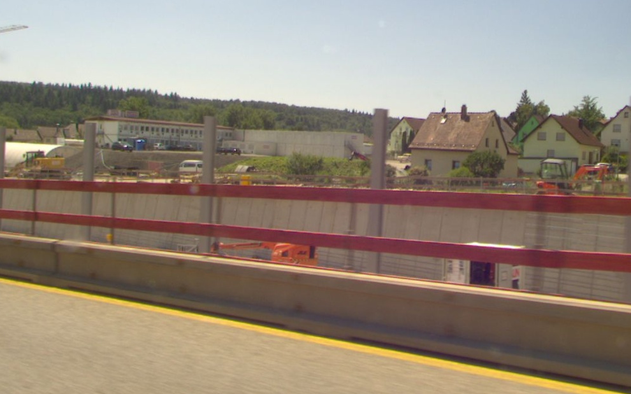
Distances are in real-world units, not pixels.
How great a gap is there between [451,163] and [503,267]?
157 ft

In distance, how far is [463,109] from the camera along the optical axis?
73324mm

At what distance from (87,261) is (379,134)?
660 centimetres

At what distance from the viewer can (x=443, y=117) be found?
75.6 metres

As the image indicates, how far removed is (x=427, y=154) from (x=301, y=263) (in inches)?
1752

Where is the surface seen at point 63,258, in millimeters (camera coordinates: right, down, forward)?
(-2953, 689, 7917)

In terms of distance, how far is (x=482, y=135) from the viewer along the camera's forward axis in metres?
69.8

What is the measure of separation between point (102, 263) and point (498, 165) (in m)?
59.1

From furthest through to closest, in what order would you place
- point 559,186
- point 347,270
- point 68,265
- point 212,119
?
point 347,270, point 559,186, point 212,119, point 68,265

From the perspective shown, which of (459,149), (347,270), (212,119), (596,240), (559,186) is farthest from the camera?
(459,149)

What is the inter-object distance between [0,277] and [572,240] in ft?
91.7

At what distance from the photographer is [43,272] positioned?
8112mm

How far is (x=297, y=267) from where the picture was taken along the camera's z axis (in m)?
32.5

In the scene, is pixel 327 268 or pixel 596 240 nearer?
pixel 596 240

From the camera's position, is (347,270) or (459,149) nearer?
(347,270)

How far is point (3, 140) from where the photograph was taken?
72.4 feet

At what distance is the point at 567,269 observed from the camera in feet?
100

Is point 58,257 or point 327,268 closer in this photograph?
point 58,257

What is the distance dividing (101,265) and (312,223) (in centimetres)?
3377

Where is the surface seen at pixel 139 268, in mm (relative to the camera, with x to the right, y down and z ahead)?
(-1866, 731, 7099)

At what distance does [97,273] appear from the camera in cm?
750

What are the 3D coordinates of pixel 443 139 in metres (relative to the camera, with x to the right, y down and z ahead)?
(15.32, -6.59, 72.70)

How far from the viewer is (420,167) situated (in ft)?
243
